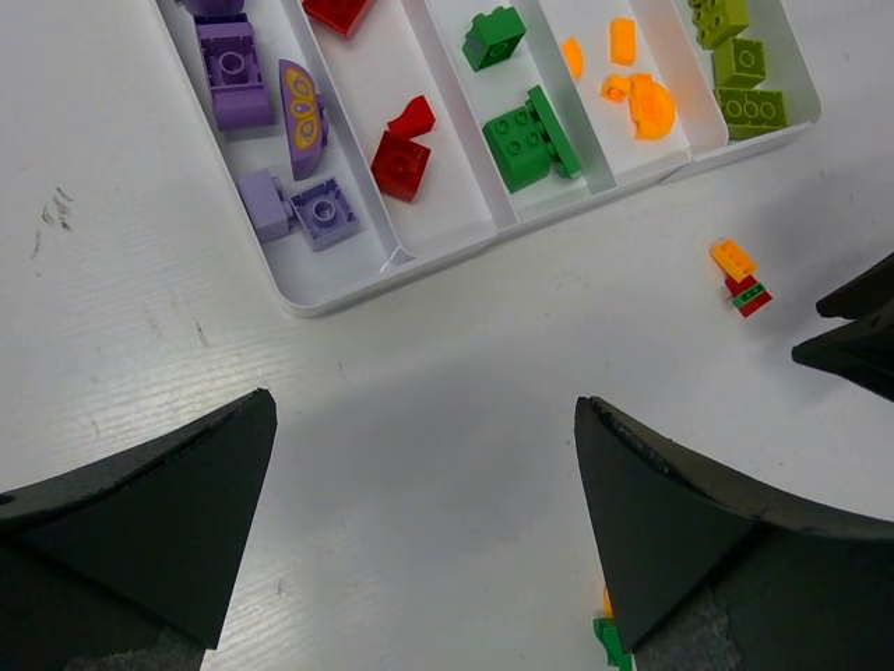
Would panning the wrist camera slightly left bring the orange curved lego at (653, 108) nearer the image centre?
no
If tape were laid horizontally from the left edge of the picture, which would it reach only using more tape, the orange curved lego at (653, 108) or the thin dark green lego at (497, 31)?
the orange curved lego
